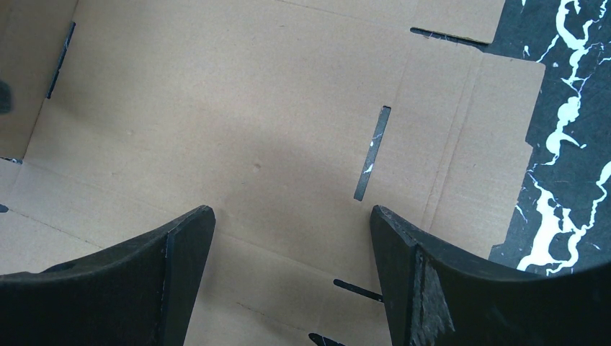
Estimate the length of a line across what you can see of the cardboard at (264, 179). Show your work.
Physical size ≈ 26.7 cm
Edge pixels: (37, 123), (503, 239)
Size in the image = √((503 - 37)² + (239 - 123)²) = 480 px
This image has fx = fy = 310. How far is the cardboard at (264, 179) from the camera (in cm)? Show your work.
Depth = focal length · physical size / size in the image = 310 · 26.7 / 480 = 17.2 cm
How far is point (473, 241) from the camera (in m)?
0.15
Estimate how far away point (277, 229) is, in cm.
16.1
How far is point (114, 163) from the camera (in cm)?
17.8
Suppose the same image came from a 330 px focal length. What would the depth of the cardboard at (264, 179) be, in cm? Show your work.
Depth = focal length · physical size / size in the image = 330 · 26.7 / 480 = 18.4 cm
